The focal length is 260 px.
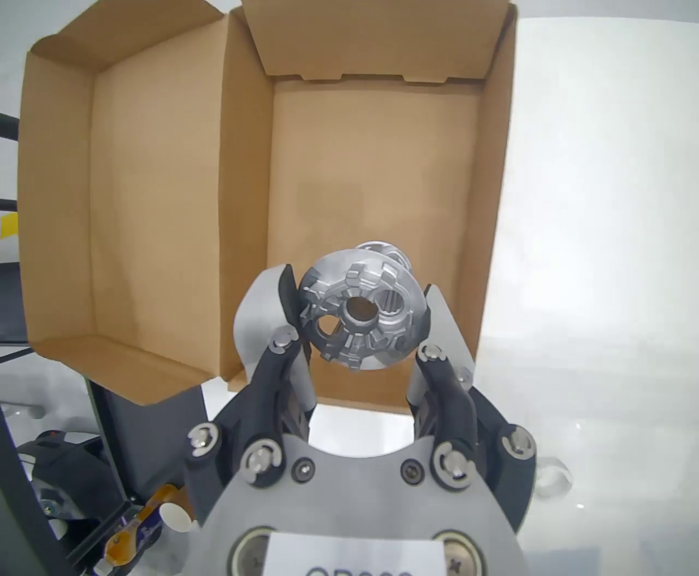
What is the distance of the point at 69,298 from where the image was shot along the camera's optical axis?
0.915 feet

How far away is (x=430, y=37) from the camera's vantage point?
188 mm

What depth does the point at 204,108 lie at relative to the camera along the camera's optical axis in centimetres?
20.6

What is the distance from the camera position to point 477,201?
239 millimetres

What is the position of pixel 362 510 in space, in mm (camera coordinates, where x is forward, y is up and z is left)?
(54, -47, -4)

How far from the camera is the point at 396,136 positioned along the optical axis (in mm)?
247

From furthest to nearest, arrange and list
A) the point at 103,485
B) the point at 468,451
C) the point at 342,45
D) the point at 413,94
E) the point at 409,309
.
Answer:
1. the point at 103,485
2. the point at 413,94
3. the point at 342,45
4. the point at 409,309
5. the point at 468,451

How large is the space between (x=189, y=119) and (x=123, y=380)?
0.235 m

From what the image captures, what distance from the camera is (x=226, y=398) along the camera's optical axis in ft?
1.090

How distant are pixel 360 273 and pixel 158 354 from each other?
262 mm

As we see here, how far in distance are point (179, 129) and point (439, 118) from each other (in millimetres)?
233

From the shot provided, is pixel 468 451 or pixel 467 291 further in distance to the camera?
pixel 467 291

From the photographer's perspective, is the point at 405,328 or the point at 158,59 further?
the point at 158,59

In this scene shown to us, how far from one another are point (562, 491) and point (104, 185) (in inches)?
23.95

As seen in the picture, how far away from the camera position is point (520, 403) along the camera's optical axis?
27.0 centimetres

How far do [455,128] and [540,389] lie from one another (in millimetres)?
277

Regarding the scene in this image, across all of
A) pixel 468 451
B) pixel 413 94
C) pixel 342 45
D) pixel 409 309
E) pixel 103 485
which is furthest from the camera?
pixel 103 485

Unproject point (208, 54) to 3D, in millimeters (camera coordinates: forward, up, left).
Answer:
(197, 189, 109)

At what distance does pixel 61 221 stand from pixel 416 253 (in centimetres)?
37.6

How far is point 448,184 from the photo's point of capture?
0.247m

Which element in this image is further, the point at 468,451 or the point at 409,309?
the point at 409,309

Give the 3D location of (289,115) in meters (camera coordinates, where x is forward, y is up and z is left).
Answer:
(0.259, 0.176, 0.054)

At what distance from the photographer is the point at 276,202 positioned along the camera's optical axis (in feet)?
0.909
